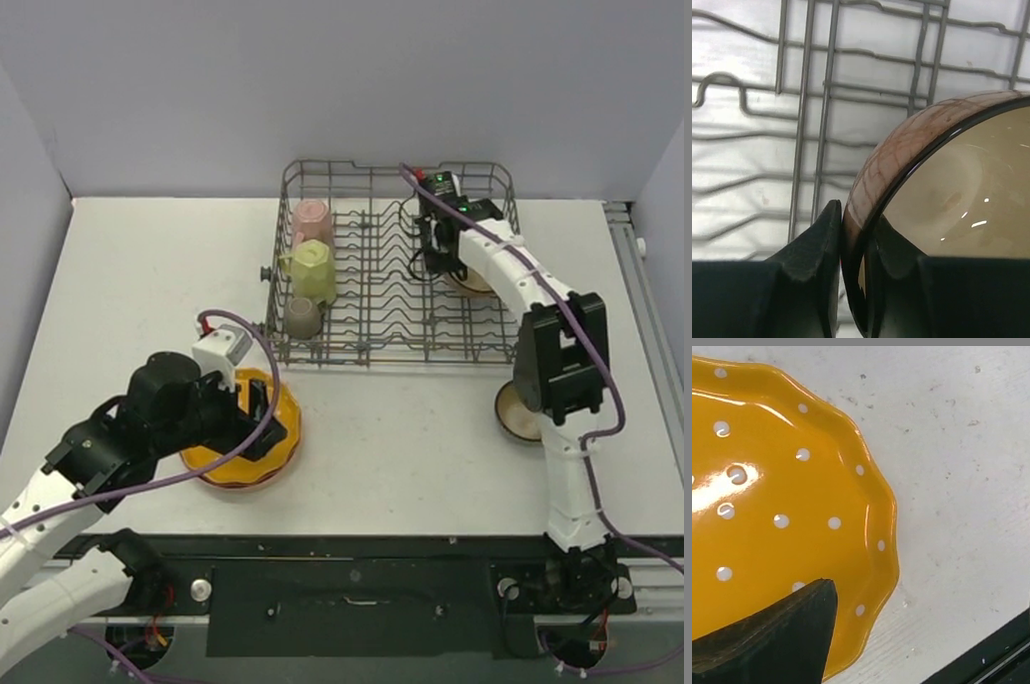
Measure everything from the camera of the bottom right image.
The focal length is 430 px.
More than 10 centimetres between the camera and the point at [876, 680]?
Yes
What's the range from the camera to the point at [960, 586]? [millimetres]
Its depth is about 327 millimetres.
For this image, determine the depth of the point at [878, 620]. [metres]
It's 0.315 metres away.
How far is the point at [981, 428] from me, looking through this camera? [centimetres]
Looks like 33.9 centimetres.
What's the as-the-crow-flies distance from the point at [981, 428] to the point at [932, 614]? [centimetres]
It's about 15.3 centimetres.
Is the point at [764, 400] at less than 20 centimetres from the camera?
No
